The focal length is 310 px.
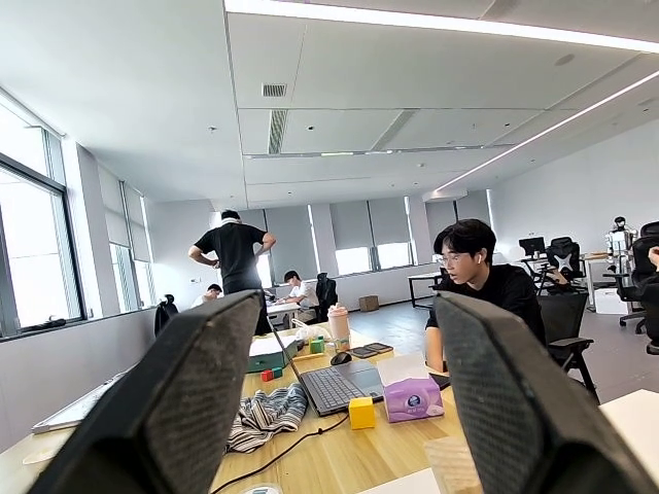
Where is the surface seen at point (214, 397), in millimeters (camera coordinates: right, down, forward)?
(-28, 28, 70)

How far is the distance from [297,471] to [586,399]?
58.2 centimetres

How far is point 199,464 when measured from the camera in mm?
64

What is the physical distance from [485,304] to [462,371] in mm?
18

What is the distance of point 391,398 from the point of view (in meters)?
0.652

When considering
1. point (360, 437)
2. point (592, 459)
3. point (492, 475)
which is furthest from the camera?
point (360, 437)

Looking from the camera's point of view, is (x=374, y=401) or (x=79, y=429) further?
(x=374, y=401)

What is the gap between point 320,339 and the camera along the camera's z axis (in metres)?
1.271

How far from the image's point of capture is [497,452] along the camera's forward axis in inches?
2.56

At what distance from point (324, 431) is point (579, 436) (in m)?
0.670

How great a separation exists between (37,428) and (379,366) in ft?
2.929

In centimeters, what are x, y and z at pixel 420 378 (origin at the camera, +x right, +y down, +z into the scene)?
(17.9, 23.8, 69.4)

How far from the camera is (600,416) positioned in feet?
0.164

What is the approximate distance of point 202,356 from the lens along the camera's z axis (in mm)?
66

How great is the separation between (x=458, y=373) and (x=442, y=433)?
59.6 cm

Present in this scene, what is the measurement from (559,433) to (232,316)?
0.070 metres

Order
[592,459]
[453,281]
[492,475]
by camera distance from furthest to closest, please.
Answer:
[453,281] → [492,475] → [592,459]

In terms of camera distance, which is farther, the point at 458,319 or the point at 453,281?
the point at 453,281

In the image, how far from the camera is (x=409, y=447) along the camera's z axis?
0.559m

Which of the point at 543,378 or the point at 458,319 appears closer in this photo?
the point at 543,378

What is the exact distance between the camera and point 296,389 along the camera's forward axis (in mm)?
812

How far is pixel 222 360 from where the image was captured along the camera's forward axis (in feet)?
0.243

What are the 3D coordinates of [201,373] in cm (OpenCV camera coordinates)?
(-2.9, 2.1, 6.5)
